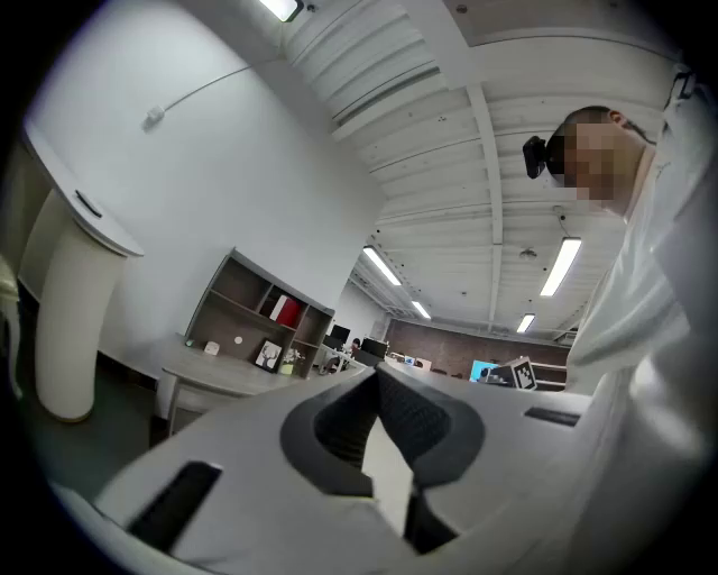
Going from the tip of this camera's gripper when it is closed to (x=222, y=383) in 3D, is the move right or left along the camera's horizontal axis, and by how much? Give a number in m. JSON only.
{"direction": "left", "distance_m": 0.648}

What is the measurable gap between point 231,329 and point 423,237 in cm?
250.4

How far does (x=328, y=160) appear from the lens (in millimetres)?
1313

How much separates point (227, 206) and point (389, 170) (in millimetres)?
1588

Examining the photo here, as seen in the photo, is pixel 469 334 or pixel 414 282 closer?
pixel 414 282

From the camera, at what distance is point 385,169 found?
1647 mm

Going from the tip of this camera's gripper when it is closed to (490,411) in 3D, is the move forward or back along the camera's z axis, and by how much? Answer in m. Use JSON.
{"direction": "back", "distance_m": 0.063}

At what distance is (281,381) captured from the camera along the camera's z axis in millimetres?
926

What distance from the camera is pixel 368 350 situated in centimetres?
347.1

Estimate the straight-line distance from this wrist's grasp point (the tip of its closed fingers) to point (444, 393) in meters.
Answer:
0.05

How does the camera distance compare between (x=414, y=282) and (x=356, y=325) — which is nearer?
(x=414, y=282)

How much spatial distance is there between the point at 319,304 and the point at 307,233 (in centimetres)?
58.8

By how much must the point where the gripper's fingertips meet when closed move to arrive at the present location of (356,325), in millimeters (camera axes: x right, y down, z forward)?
(-333, 1154, 4770)

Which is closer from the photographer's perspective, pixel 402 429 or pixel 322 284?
pixel 402 429

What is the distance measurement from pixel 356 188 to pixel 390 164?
0.46 metres

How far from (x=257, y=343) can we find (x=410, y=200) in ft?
7.00

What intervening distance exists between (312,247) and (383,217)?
1.43m

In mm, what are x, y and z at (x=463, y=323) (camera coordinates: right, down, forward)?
(2844, 1176, 4523)

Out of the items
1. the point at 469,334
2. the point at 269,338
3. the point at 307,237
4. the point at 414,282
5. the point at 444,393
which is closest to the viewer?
the point at 444,393

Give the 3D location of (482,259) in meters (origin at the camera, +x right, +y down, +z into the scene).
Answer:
(1.762, -0.369, 2.275)

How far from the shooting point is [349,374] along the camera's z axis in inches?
3.79

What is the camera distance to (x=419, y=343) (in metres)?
5.11

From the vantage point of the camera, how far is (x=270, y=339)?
108.9 centimetres

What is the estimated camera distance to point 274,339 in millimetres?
1109

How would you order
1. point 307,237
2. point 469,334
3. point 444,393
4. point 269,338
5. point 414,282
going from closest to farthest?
point 444,393 < point 269,338 < point 307,237 < point 414,282 < point 469,334

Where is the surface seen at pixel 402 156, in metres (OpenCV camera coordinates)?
(0.351, -1.286, 1.449)

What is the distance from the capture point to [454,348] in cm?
457.0
